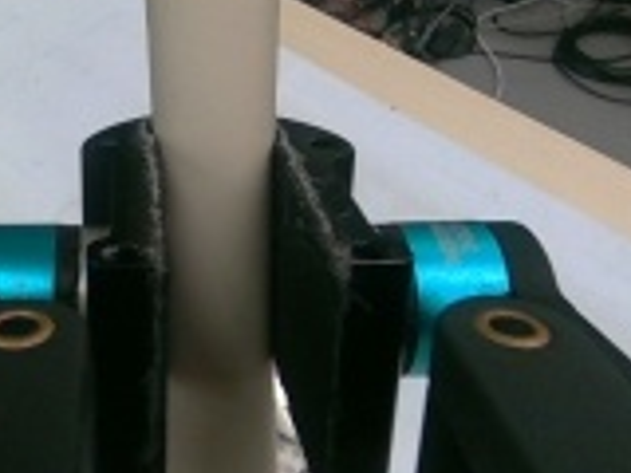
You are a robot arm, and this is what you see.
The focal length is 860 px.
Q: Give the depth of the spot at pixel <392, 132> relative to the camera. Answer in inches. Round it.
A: About 22 inches from the camera.
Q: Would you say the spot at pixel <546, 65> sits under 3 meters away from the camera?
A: Yes
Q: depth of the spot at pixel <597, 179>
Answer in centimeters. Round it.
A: Roughly 54 centimeters.
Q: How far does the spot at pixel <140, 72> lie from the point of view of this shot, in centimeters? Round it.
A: About 58 centimeters.
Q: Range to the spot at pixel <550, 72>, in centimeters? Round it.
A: The depth is 167 centimeters.
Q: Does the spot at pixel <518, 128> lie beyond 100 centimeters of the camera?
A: No
